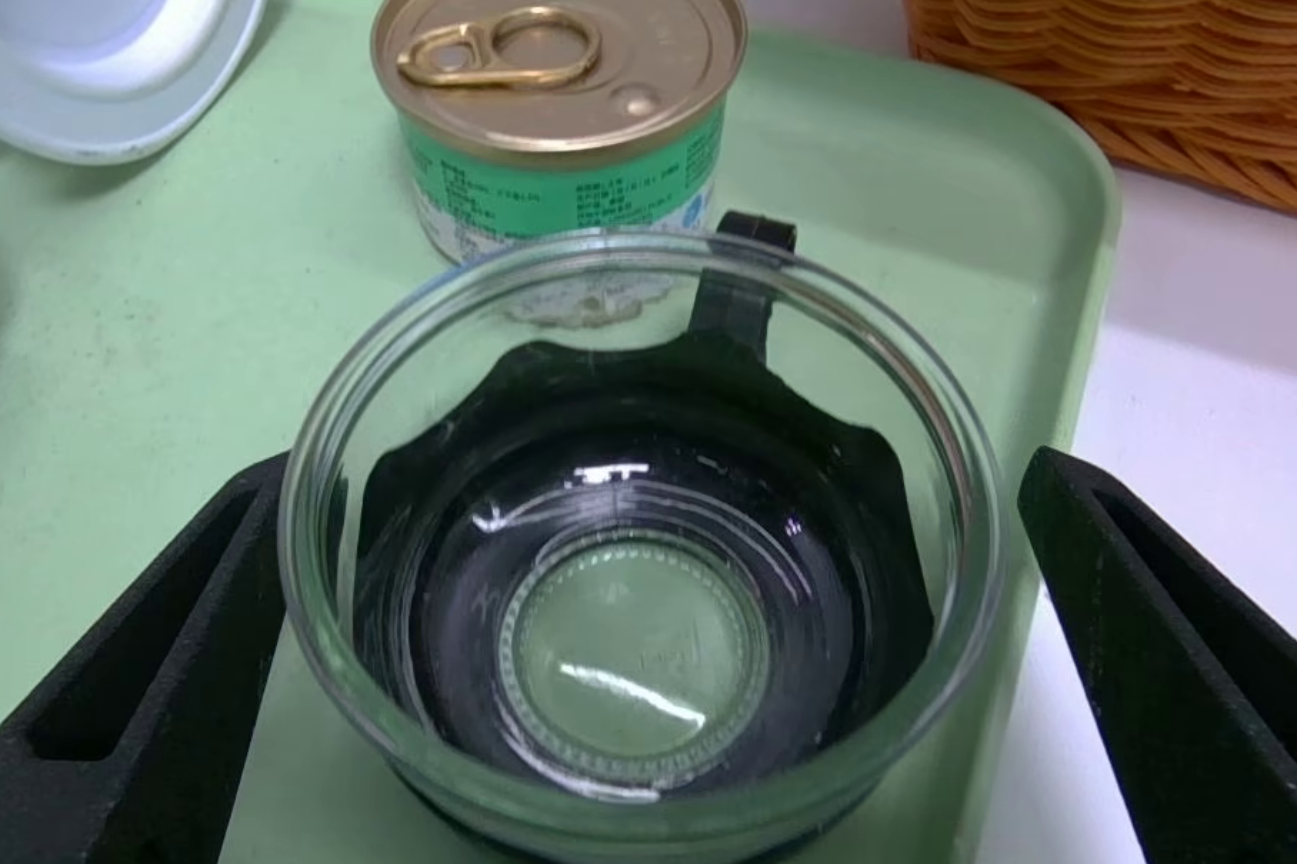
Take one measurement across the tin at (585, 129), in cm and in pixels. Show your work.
Actual span ≈ 5.5 cm
Edges: (402, 129), (722, 129)
Span in pixels = 722 - 402 = 320 px
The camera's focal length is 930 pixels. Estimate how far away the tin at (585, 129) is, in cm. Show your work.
Depth = focal length * actual span / span in pixels = 930 * 5.5 / 320 = 16.0 cm
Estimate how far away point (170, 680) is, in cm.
8.5
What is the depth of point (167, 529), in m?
0.166
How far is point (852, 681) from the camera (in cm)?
12.4
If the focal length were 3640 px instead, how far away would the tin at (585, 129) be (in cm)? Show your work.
Depth = focal length * actual span / span in pixels = 3640 * 5.5 / 320 = 62.6 cm
